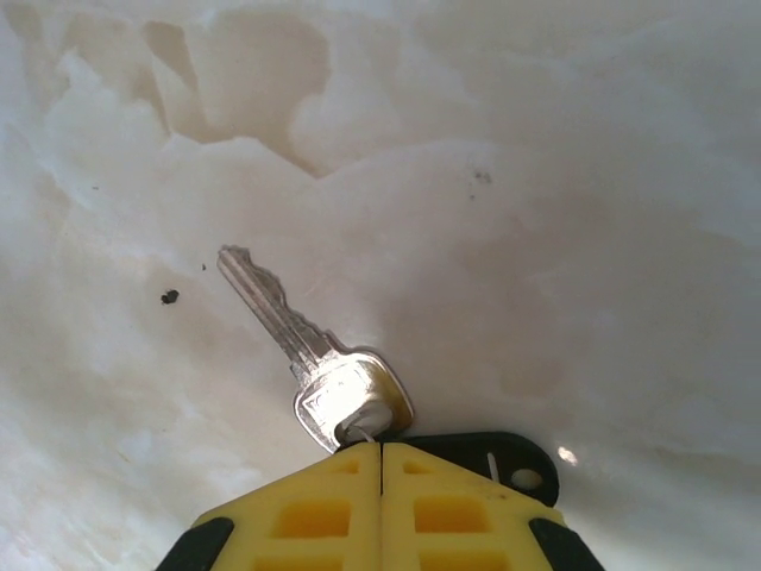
If this shot were displayed mirrored, like a selfie preview, is the black plastic tag seen at <505, 458> on the right or left of the small silver metal key seen at <312, 357>?

Left.

If the image is cropped to the columns between its right edge and the black plastic tag seen at <505, 458>'s center, is the small silver metal key seen at <312, 357>'s center inside the crop?

No.

